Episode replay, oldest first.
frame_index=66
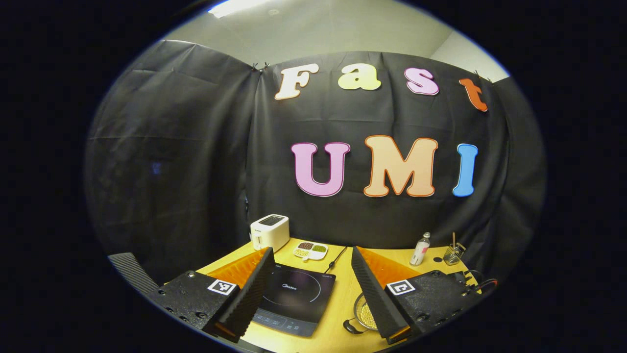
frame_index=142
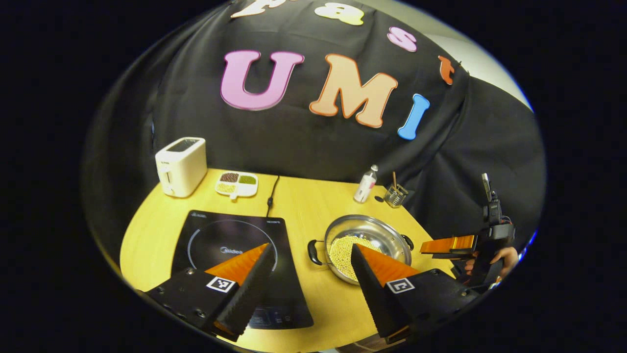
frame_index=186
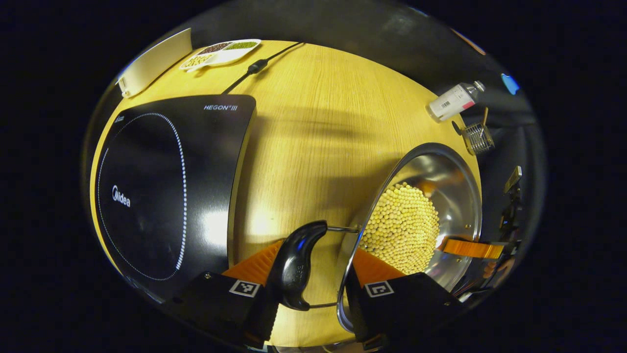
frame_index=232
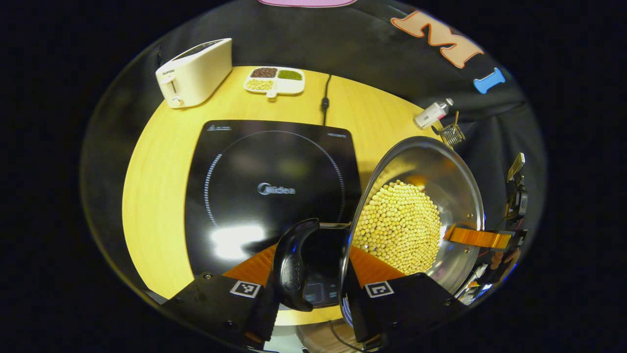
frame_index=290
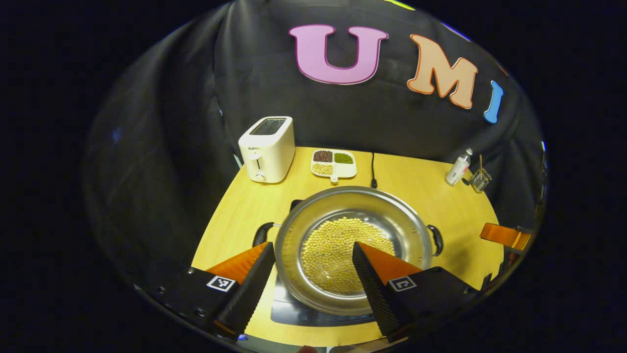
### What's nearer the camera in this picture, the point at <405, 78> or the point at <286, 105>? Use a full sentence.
Between the point at <405, 78> and the point at <286, 105>, the lens is nearest to the point at <405, 78>.

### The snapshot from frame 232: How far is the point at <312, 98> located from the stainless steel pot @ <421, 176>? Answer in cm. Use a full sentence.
The real-world distance between the point at <312, 98> and the stainless steel pot @ <421, 176> is approximately 32.5 centimetres.

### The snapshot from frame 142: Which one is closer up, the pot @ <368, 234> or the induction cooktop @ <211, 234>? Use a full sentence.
Between the induction cooktop @ <211, 234> and the pot @ <368, 234>, the nearer to the camera turns out to be the induction cooktop.

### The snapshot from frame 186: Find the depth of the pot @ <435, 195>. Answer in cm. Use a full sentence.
The distance from the camera to the pot @ <435, 195> comes out to 19.6 centimetres.

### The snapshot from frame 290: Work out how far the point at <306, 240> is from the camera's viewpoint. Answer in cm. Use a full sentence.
The camera depth at the point at <306, 240> is 28.8 centimetres.

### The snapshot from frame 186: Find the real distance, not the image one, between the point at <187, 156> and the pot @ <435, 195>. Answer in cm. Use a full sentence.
The pot @ <435, 195> lies at a distance from the point at <187, 156> of about 31.7 centimetres.

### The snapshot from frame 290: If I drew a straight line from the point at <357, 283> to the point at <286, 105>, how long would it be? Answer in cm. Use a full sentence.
Between the point at <357, 283> and the point at <286, 105>, the distance is 62.7 centimetres.

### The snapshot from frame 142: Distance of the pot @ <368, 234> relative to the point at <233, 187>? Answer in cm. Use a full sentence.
Taking depth into account, the point at <233, 187> and the pot @ <368, 234> are 50.3 centimetres apart.

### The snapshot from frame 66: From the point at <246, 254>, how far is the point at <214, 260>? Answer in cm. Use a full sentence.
In the real scene, the point at <246, 254> and the point at <214, 260> are separated by 37.9 centimetres, point to point.

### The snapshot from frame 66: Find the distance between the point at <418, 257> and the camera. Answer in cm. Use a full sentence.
The camera depth at the point at <418, 257> is 47.9 centimetres.

